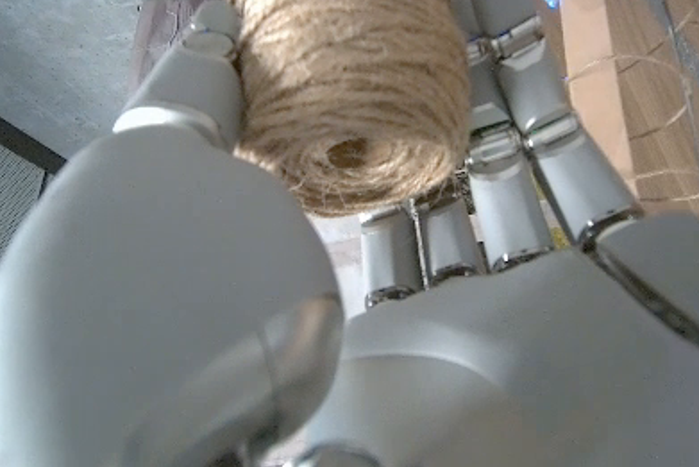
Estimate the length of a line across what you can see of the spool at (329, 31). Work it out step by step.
Physical size ≈ 5.0 cm
Edges: (239, 38), (455, 23)
Apparent size = √((455 − 239)² + (38 − 23)²) = 217 px
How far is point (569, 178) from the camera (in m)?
0.097
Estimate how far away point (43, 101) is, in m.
1.249
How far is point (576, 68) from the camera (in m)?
0.270
